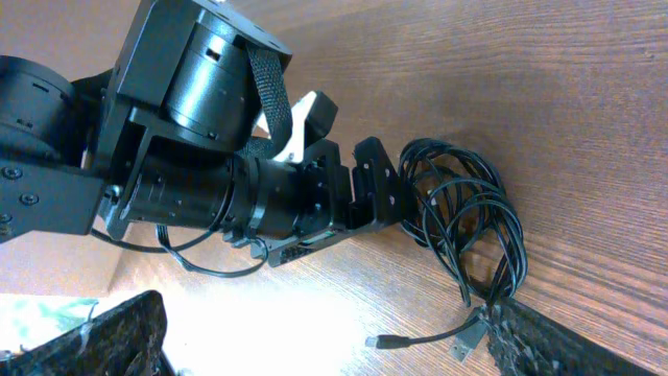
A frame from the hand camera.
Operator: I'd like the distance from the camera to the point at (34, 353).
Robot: It's 2.4 in away.
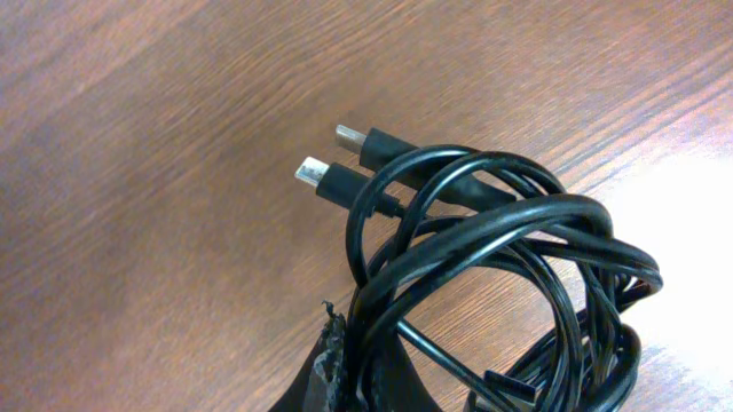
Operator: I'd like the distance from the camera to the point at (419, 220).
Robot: It's 3.5 in away.
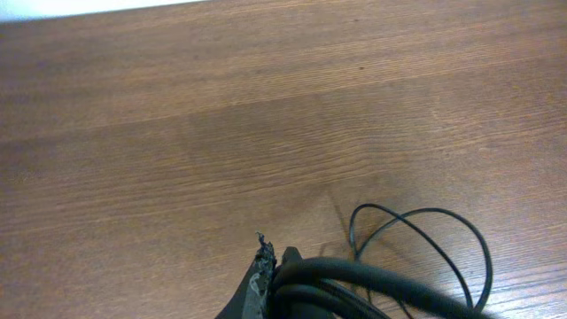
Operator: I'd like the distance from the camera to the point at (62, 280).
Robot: It's 10.7 in away.
